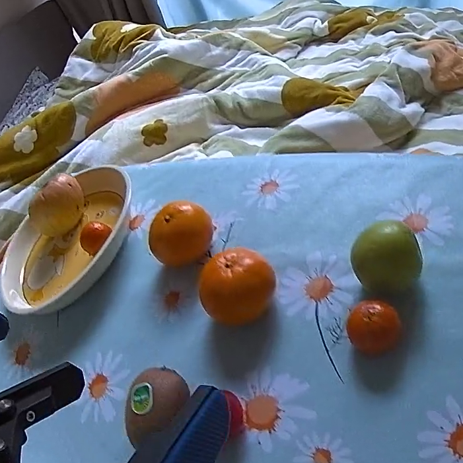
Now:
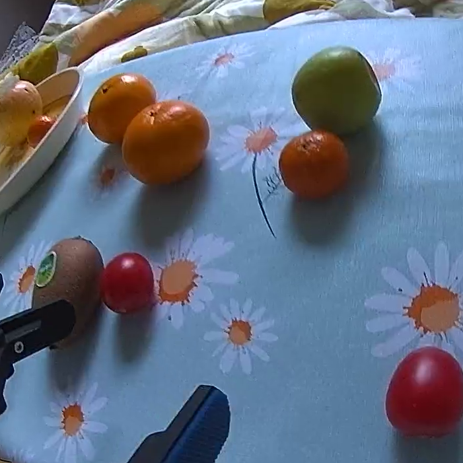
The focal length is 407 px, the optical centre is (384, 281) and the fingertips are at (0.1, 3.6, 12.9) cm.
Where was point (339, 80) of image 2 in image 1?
[393, 257]
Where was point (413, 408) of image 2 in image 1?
out of view
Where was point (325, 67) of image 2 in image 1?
[382, 246]
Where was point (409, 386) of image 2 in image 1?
out of view
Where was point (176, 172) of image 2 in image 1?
[250, 317]
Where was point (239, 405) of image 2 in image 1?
out of view
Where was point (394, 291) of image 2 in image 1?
[437, 429]
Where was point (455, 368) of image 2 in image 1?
out of view
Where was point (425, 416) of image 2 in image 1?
out of view
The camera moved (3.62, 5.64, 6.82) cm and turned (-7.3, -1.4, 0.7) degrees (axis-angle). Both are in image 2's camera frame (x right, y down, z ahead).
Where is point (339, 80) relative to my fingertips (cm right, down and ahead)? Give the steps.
Match in image 1: (393, 257)
Lens distortion: too large to triangulate
Depth by eye ≈ 19.2 cm
Right of the camera ≈ -2.4 cm
Down from the camera ≈ -10.4 cm
Offset = (right, down, depth) - fingertips = (-2.4, -10.4, 19.2) - (0.1, 3.6, 12.9) = (-2.5, -14.0, 6.3) cm
Would closing now pinch that exact spot? no
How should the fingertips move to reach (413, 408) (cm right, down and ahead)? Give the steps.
Match in image 1: out of view, so can't triangulate
Depth by eye ≈ 13.7 cm
Right of the camera = (x - centre x) * depth / focal length = (413 - 384) * 13.7 / 407 = 1.0 cm
Down from the camera = (y - centre y) * depth / focal length = (408 - 281) * 13.7 / 407 = 4.3 cm
Offset = (right, down, depth) - fingertips = (1.0, 4.3, 13.7) - (0.1, 3.6, 12.9) = (0.9, 0.7, 0.8) cm
Would closing now pinch that exact spot? maybe
